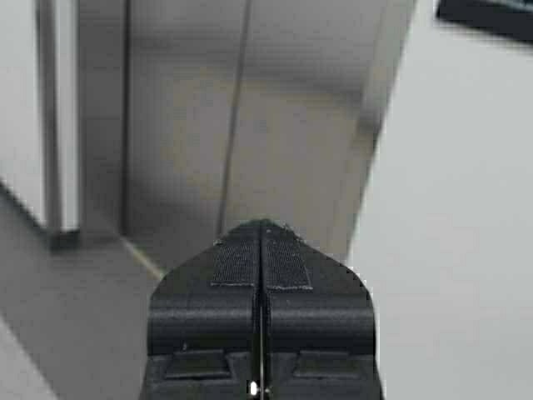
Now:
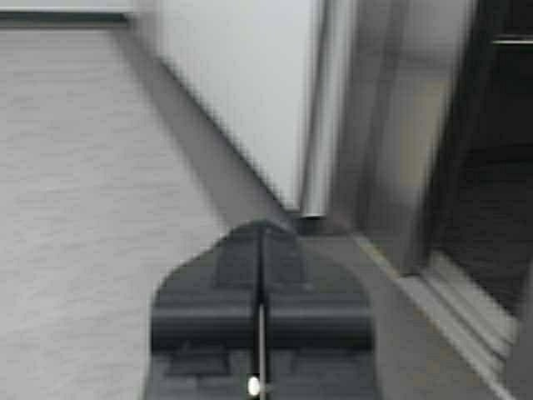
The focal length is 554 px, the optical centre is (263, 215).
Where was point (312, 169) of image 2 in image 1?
[63, 180]
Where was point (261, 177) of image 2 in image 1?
[13, 197]
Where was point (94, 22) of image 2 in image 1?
out of view
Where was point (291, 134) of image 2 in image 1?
[33, 144]
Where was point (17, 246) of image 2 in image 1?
out of view
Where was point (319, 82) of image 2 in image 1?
[50, 85]
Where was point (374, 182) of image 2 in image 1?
[132, 185]
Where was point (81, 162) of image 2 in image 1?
out of view
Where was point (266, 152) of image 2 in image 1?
[13, 167]
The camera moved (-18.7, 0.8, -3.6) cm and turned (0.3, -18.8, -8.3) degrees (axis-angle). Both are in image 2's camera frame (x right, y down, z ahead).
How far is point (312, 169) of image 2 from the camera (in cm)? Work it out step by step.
Match in image 1: (63, 180)
Lens distortion: small
Without the rotation = (63, 180) rotated by (-0.3, 18.8, 8.3) degrees = (259, 171)
Shift in x = 259 − 312 = -53 px
Pixels from centre = 259 − 263 = -4 px
Depth = (focal length × move right − pixels from centre × move ahead) / shift = (554 × (-18.7) − (-4) × (-3.6)) / (-53) = (-10359.8 − 14.4) / (-53) = -10374.2 / (-53) = 195.7 cm
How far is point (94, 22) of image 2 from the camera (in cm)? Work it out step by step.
Match in image 1: out of view, so can't triangulate
Depth by eye ≈ 440.2 cm
